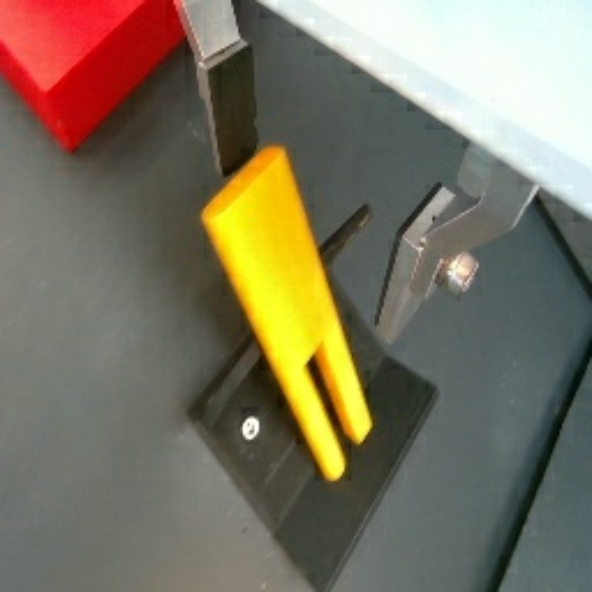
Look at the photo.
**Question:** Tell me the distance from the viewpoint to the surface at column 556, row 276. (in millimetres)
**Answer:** 341 mm

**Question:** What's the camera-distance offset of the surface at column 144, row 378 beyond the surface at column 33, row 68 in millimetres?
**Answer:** 41 mm

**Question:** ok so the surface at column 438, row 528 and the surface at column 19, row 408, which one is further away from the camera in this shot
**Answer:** the surface at column 438, row 528

